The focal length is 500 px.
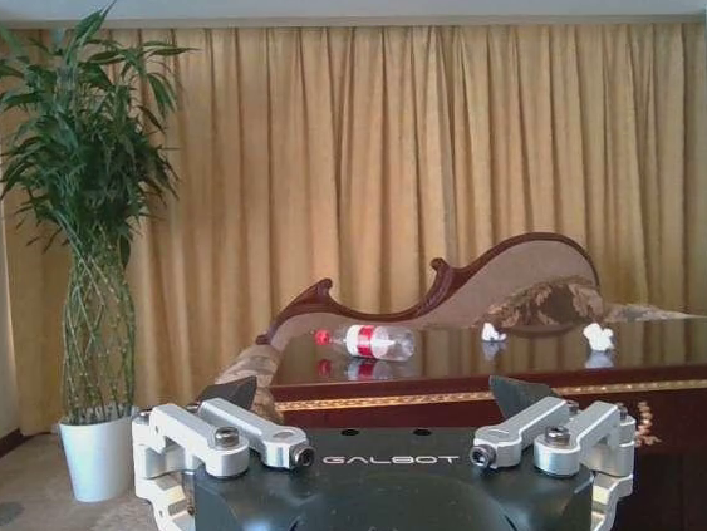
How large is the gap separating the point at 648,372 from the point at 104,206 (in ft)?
6.90

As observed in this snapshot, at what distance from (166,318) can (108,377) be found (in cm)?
65.7

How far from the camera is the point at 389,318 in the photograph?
2382 mm

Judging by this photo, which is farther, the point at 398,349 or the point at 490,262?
the point at 490,262

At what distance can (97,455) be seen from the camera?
6.848ft

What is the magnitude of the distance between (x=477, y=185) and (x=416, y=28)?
1.00 metres

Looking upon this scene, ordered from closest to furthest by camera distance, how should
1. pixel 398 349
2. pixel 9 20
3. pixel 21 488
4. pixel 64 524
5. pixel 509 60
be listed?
pixel 398 349
pixel 64 524
pixel 21 488
pixel 9 20
pixel 509 60

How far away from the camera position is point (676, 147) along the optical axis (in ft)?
10.13

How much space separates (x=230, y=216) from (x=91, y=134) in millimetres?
945

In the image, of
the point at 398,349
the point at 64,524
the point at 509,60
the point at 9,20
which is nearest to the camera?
the point at 398,349

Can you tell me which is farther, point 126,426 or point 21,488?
point 21,488

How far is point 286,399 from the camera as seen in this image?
78.5 centimetres

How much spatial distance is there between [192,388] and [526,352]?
2.25m

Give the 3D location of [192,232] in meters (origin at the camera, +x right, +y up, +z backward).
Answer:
(-0.935, 0.190, -2.875)

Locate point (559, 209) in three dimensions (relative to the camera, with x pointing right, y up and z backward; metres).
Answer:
(1.269, 0.348, -3.057)

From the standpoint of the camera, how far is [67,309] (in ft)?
6.91

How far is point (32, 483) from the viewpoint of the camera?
229.0cm

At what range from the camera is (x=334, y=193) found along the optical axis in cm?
289.9

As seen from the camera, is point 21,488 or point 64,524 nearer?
point 64,524

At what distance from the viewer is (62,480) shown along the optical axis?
2305 mm

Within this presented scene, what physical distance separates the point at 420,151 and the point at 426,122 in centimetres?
17.1

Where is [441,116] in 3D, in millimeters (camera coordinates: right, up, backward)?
(521, 886, -2949)

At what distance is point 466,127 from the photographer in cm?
301.7
